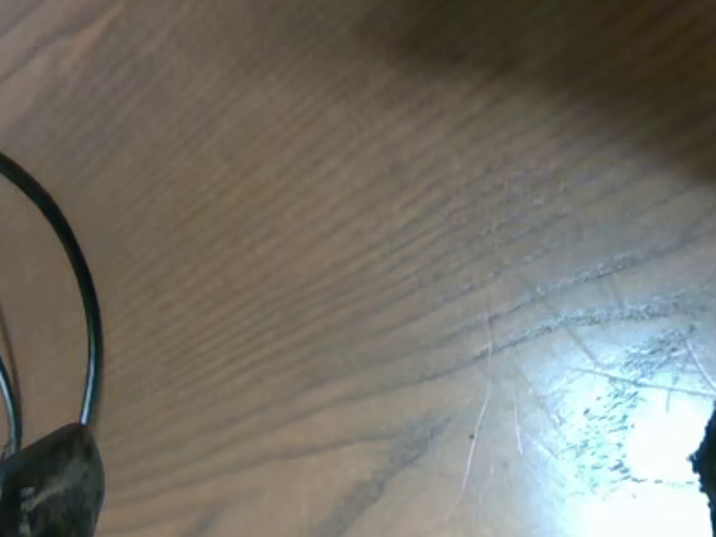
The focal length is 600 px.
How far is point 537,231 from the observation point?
16.5cm

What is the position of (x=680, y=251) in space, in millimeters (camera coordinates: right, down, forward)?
(83, -4, 150)

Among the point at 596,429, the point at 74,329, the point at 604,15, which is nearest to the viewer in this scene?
the point at 604,15

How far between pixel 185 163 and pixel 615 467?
171 millimetres

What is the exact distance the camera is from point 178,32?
204 mm

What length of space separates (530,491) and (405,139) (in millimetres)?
115

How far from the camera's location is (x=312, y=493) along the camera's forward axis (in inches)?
8.80

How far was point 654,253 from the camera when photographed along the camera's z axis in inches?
6.02

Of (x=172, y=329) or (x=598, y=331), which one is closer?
(x=598, y=331)

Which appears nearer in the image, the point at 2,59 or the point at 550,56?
the point at 550,56

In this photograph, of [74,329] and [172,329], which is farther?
[74,329]

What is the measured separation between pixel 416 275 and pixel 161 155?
0.105 m

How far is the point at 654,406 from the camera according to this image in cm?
16.2

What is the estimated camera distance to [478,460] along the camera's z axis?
0.189 meters

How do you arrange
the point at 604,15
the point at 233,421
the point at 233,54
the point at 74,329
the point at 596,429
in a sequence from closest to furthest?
the point at 604,15 → the point at 596,429 → the point at 233,54 → the point at 233,421 → the point at 74,329

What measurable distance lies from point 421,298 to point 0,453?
0.249 metres

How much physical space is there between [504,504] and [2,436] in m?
0.251

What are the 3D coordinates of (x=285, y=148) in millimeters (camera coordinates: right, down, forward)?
(-23, -39, 195)

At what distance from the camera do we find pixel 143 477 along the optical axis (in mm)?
264

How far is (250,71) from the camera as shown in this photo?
7.65 inches

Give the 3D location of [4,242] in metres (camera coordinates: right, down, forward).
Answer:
(-0.156, -0.012, 0.270)

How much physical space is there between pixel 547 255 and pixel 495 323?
0.085ft

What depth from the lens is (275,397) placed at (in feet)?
0.724
